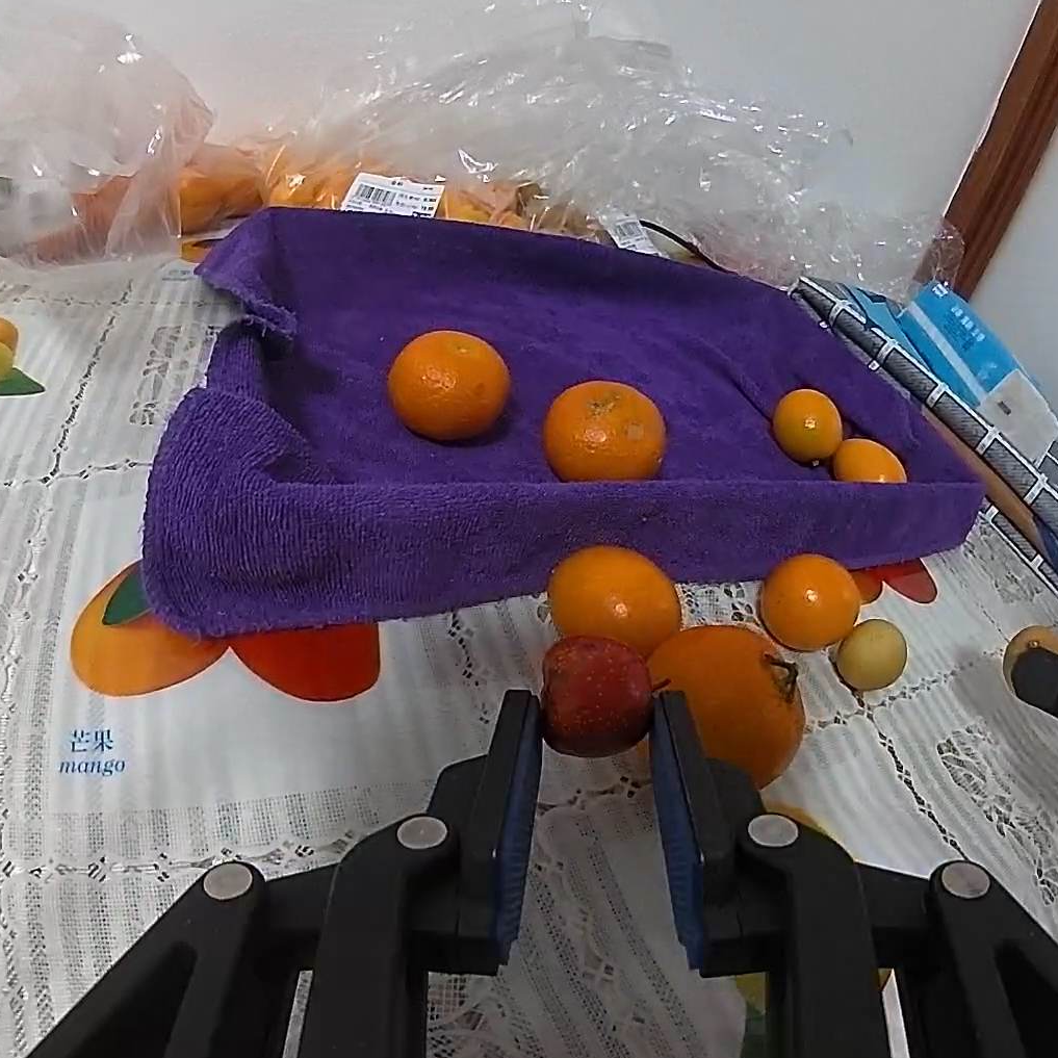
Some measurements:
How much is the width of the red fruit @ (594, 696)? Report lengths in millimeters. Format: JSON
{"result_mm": 19}
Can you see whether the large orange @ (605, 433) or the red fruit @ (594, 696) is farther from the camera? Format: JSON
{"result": "large orange"}
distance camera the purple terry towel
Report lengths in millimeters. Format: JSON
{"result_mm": 125}
